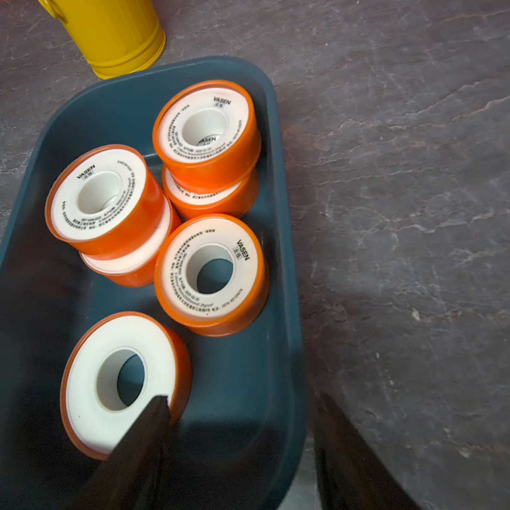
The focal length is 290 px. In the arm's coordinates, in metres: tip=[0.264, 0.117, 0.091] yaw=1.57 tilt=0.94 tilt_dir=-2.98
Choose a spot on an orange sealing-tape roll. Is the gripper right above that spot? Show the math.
Orange sealing-tape roll: at (198, 131)
Going straight down, the gripper lands at: (267, 408)
Offset right in the image: about -0.037 m
Offset up in the image: about 0.161 m
Image right, in the arm's axes = (cos(yaw), sin(yaw)) = (cos(1.57), sin(1.57)) = (0.001, 1.000)
Image up, in the arm's axes = (-sin(yaw), cos(yaw)) = (-1.000, 0.001)
Move = offset right * image right + offset up * image up = -0.037 * (0.001, 1.000) + 0.161 * (-1.000, 0.001) = (-0.161, -0.037) m
Target = tip + move = (0.264, 0.117) + (-0.161, -0.037) = (0.103, 0.080) m
Length of the move = sqrt((-0.161)^2 + (-0.037)^2) = 0.165 m
Lined up (within 0.02 m)? 0.165 >= 0.02, so no
